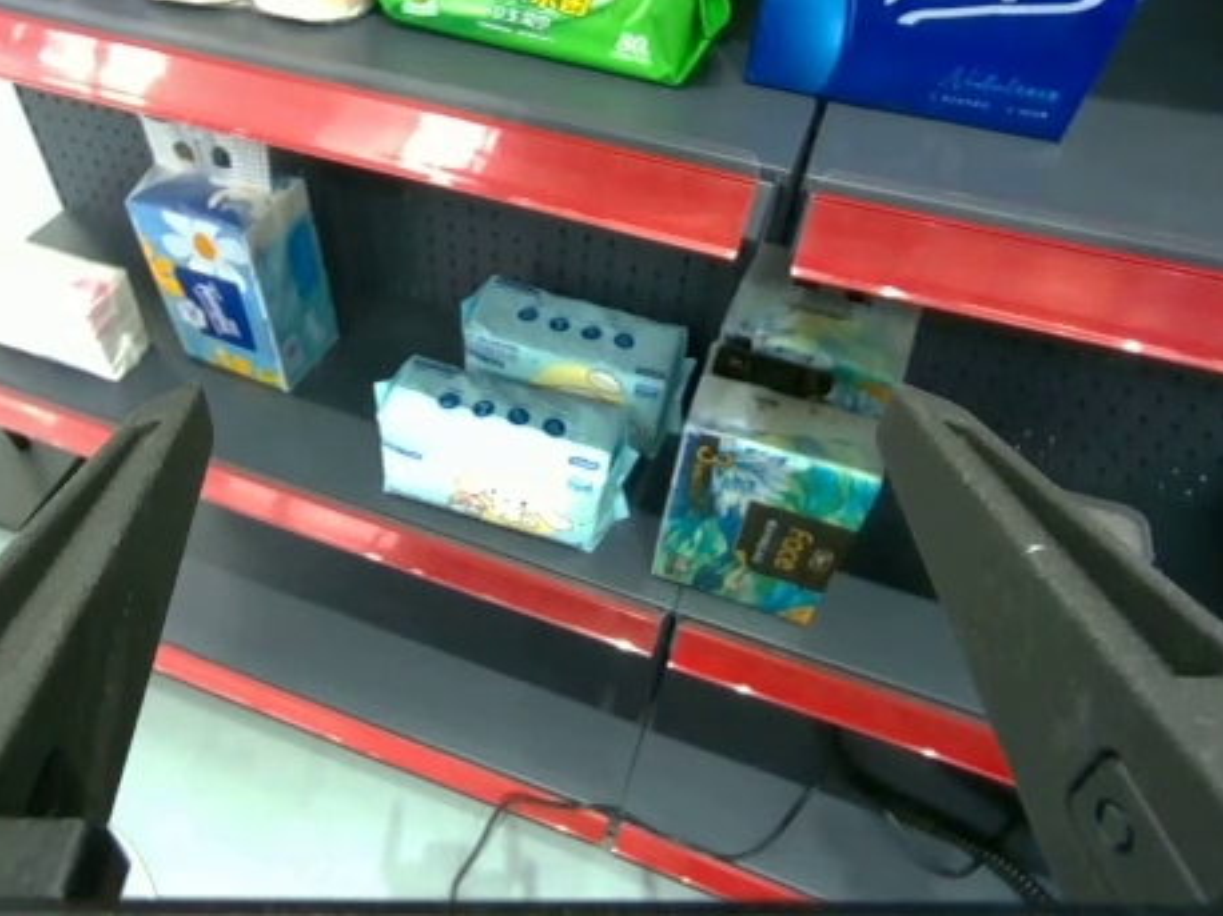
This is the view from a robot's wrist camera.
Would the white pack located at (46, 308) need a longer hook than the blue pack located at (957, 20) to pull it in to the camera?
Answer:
Yes.
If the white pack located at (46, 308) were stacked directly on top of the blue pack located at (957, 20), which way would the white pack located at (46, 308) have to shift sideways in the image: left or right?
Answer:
Right.
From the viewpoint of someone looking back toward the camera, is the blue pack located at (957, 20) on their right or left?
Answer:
Left.
